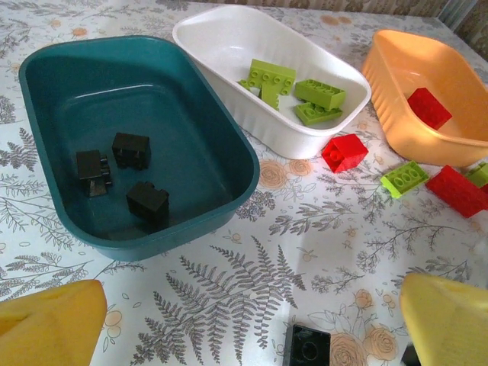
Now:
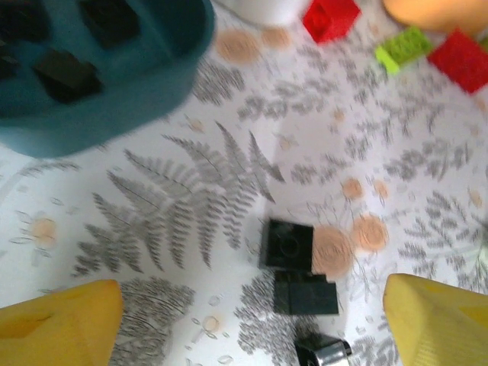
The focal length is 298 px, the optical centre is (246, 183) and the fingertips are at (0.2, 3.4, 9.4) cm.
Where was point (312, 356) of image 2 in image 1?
out of view
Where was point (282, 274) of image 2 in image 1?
out of view
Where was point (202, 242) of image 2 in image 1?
[236, 340]
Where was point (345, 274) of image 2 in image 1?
out of view
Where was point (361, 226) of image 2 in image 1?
[372, 334]
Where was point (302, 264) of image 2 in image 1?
out of view
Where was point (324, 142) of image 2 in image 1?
[339, 256]
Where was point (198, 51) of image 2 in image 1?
[248, 193]
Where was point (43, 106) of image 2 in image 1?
[124, 218]
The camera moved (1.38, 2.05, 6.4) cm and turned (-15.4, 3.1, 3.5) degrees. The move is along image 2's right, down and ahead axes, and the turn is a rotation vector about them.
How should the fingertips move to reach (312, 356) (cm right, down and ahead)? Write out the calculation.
Match in image 1: out of view, so can't triangulate
Depth ≈ 16.9 cm
Right of the camera = (x - centre x) · depth / focal length = (312 - 246) · 16.9 / 298 = 3.7 cm
Down from the camera = (y - centre y) · depth / focal length = (356 - 183) · 16.9 / 298 = 9.8 cm
From the fingertips = (right, down, depth) - fingertips = (3.7, 9.8, 16.9) - (0.2, 3.4, 9.4) = (3.5, 6.4, 7.5) cm
Would the fingertips close on that exact spot? no
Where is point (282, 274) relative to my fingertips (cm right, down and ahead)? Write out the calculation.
Match in image 1: out of view, so can't triangulate
Depth ≈ 19.3 cm
Right of the camera = (x - centre x) · depth / focal length = (282 - 246) · 19.3 / 298 = 2.3 cm
Down from the camera = (y - centre y) · depth / focal length = (274 - 183) · 19.3 / 298 = 5.9 cm
From the fingertips = (right, down, depth) - fingertips = (2.3, 5.9, 19.3) - (0.2, 3.4, 9.4) = (2.1, 2.5, 9.9) cm
Would the fingertips close on that exact spot? no
